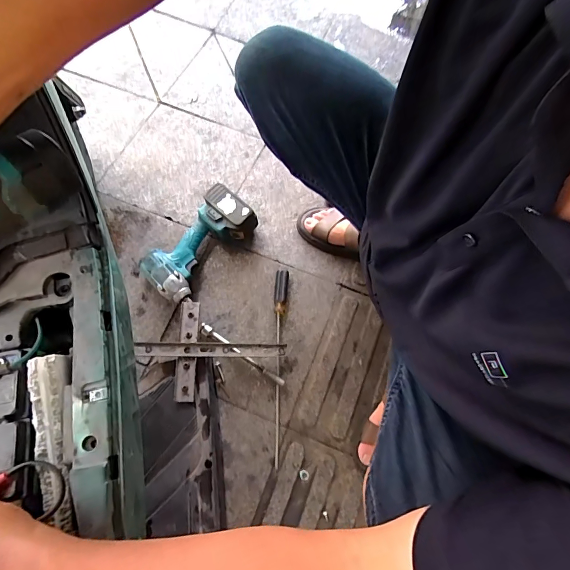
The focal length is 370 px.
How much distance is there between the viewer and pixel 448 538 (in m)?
0.202

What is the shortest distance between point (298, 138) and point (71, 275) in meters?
0.329

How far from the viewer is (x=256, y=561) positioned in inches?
10.01

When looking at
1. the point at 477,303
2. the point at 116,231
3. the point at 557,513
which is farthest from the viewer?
the point at 116,231

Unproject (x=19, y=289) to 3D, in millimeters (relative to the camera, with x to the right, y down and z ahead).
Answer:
(-305, 5, 426)

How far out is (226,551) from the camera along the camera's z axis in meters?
0.264

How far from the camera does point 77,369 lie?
0.389m

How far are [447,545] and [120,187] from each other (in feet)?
2.884

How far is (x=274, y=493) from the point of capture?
66.0cm

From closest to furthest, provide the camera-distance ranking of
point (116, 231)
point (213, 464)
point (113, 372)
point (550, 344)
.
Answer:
1. point (550, 344)
2. point (113, 372)
3. point (213, 464)
4. point (116, 231)

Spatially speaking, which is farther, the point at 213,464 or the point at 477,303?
the point at 213,464

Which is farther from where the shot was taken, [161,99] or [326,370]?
[161,99]

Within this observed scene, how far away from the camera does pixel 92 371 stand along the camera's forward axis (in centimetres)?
39.1

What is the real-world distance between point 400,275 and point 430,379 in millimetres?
101

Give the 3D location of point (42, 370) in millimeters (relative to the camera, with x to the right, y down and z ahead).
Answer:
(-258, 91, 395)

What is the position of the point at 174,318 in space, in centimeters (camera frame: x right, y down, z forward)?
(-22.8, 7.0, 76.5)

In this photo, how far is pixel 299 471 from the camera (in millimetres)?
675

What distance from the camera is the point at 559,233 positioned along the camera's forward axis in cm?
18.1

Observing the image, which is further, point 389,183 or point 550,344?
point 389,183

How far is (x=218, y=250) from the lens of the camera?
80.7 centimetres

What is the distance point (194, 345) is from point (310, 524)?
1.243 ft

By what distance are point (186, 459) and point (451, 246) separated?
23.29 inches

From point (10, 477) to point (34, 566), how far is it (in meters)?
0.139
